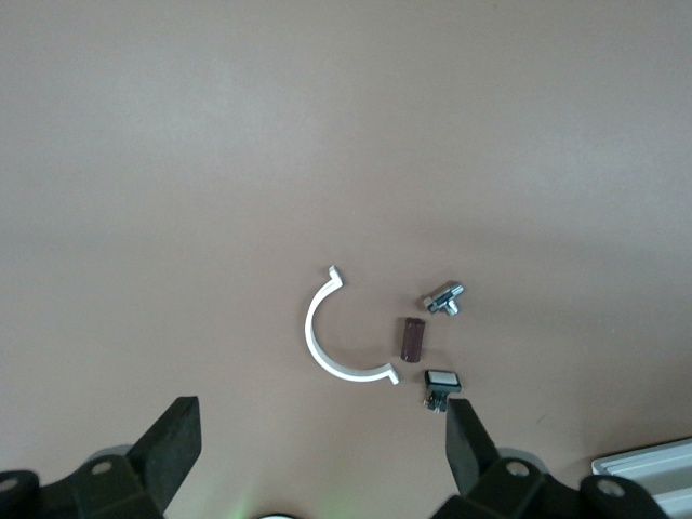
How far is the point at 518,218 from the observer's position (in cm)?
59.2

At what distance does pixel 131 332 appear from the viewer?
0.644 meters

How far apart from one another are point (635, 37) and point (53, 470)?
1.094m

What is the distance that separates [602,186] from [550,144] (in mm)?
97

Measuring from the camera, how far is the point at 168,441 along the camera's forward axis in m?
0.125

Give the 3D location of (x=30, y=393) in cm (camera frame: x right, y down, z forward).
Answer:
(-51.5, 20.8, 67.1)

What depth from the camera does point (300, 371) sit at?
2.145 ft

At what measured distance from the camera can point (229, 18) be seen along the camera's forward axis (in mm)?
540

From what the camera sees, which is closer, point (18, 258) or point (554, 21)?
point (554, 21)

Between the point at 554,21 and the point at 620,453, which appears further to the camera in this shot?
the point at 620,453

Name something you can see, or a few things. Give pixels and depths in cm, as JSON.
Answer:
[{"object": "white-faced black button", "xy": [441, 381], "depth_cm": 62.3}, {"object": "white curved clip", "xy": [324, 357], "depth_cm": 63.2}]

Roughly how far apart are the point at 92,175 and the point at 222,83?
0.228 metres

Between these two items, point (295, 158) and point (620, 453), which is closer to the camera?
point (295, 158)

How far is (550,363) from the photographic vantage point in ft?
2.109

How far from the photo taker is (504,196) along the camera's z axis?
1.921 feet

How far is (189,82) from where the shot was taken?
55.8 cm

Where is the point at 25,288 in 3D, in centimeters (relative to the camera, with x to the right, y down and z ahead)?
(-49.2, 3.6, 63.0)

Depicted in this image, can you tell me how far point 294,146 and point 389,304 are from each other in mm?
264
